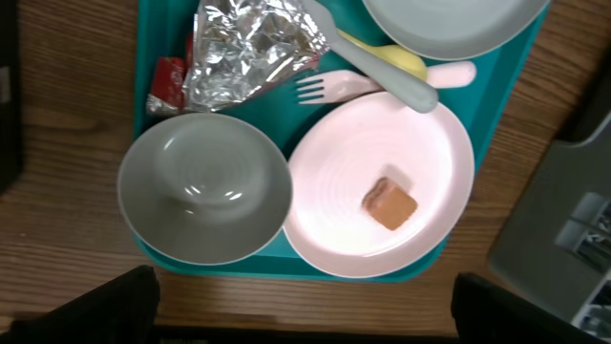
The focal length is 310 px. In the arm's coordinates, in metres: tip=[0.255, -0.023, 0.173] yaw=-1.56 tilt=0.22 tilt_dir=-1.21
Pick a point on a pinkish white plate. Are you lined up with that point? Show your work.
Pinkish white plate: pixel (376, 139)
Spot straight below the gripper: (263, 142)
Gap right in the image: about 0.102 m
Gap up in the image: about -0.009 m
Image right, in the arm's axes = (cos(yaw), sin(yaw)) = (cos(-1.56), sin(-1.56)) = (0.011, -1.000)
Image up, in the arm's axes = (-sin(yaw), cos(yaw)) = (1.000, 0.011)
Move = gap right * image right + gap up * image up = 0.102 * (0.011, -1.000) + (-0.009) * (1.000, 0.011) = (-0.008, -0.102) m
Target = tip + move = (0.255, -0.023) + (-0.008, -0.102) = (0.247, -0.125) m
Distance to move = sqrt((-0.008)^2 + (-0.102)^2) = 0.102 m
Lined up (within 0.02 m)? 0.102 >= 0.02, so no
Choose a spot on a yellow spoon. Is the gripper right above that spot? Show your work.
Yellow spoon: pixel (393, 53)
Spot straight below the gripper: (263, 142)
Gap right in the image: about 0.102 m
Gap up in the image: about 0.064 m
Image right, in the arm's axes = (cos(yaw), sin(yaw)) = (cos(-1.56), sin(-1.56)) = (0.011, -1.000)
Image up, in the arm's axes = (-sin(yaw), cos(yaw)) = (1.000, 0.011)
Move = gap right * image right + gap up * image up = 0.102 * (0.011, -1.000) + 0.064 * (1.000, 0.011) = (0.065, -0.101) m
Target = tip + move = (0.255, -0.023) + (0.065, -0.101) = (0.320, -0.124) m
Distance to move = sqrt(0.065^2 + (-0.101)^2) = 0.120 m
Lined up (within 0.02 m)? 0.120 >= 0.02, so no
